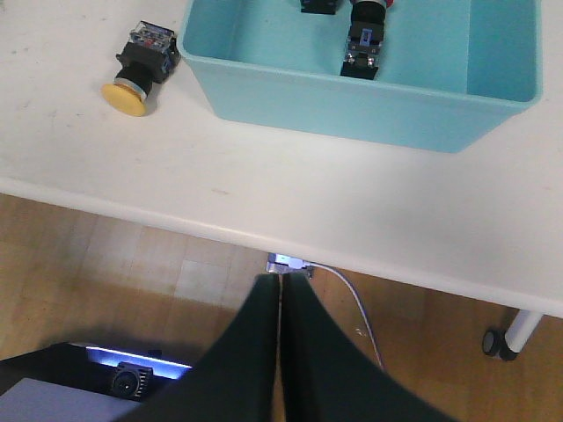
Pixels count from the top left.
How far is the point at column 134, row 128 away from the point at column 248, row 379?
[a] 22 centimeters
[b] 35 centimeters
[b] 35 centimeters
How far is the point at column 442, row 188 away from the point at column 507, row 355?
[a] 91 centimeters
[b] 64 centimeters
[a] 91 centimeters
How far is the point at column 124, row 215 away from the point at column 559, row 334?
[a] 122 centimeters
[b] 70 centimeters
[a] 122 centimeters
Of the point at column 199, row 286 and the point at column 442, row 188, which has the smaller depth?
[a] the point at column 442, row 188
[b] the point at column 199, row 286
[a] the point at column 442, row 188
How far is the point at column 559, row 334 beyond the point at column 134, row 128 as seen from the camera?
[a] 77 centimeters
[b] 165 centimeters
[a] 77 centimeters
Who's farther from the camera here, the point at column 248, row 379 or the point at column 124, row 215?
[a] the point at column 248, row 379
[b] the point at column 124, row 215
[b] the point at column 124, row 215
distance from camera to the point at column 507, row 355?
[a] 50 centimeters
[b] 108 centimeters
[b] 108 centimeters
